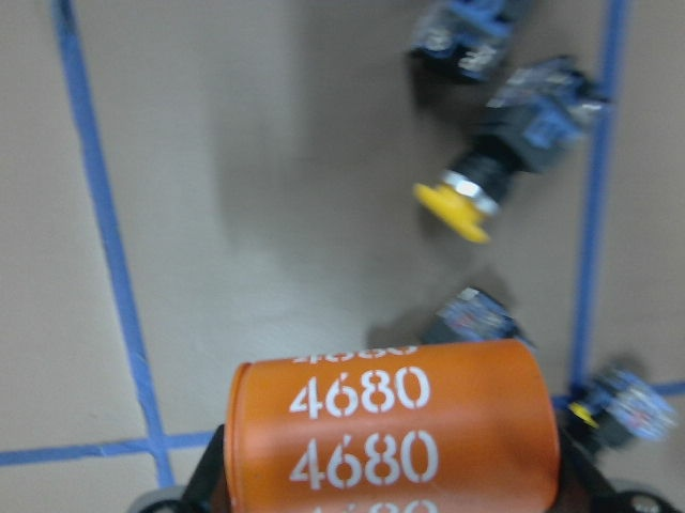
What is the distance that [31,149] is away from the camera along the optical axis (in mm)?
231

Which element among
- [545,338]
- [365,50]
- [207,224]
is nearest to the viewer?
[365,50]

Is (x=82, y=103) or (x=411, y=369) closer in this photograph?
(x=411, y=369)

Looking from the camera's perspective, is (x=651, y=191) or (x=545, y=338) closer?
(x=651, y=191)

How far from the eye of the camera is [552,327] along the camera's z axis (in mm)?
276

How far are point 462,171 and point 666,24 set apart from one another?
0.123 metres

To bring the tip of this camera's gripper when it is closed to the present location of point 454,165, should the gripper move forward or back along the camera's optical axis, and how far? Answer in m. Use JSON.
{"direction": "forward", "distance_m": 0.056}

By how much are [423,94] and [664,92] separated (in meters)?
0.117

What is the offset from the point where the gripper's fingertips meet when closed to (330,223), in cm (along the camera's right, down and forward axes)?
(-2.0, -7.5, 9.0)

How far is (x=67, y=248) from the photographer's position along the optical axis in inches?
9.71

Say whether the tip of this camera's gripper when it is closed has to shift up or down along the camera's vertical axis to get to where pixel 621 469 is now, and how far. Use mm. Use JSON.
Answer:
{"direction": "down", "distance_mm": 76}

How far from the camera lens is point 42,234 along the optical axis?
0.244 m

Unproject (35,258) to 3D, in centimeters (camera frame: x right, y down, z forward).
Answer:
(-15.4, 0.0, 24.7)

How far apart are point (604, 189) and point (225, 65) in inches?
7.67

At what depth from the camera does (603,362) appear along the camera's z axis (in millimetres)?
285

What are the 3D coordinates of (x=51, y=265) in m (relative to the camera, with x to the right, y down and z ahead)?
(-0.147, 0.004, 0.249)

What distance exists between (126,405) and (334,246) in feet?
0.484

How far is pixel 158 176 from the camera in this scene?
0.238 meters

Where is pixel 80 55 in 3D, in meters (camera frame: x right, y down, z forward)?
(-0.117, -0.090, 0.220)

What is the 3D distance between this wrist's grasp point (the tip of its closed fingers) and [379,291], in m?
0.110

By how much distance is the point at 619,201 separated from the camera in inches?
10.01

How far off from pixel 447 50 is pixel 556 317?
15.9 centimetres

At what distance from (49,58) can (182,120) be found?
0.062 meters

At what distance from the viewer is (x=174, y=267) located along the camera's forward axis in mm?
253

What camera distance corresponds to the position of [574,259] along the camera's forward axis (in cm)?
26.3

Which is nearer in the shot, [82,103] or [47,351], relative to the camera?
[82,103]

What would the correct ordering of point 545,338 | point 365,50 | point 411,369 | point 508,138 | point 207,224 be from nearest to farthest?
point 411,369 < point 508,138 < point 365,50 < point 207,224 < point 545,338
